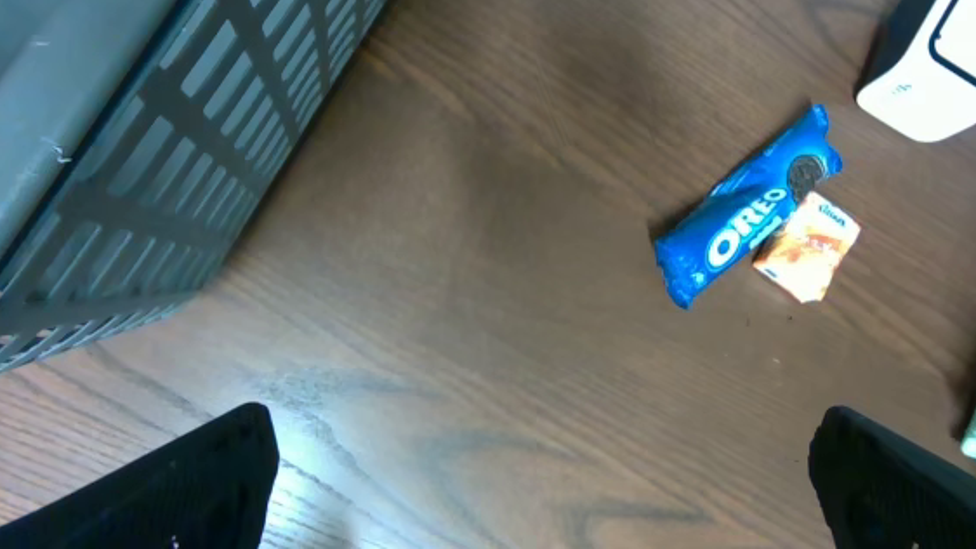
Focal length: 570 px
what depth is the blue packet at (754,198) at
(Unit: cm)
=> 41.4 cm
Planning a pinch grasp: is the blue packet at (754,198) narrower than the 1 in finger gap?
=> no
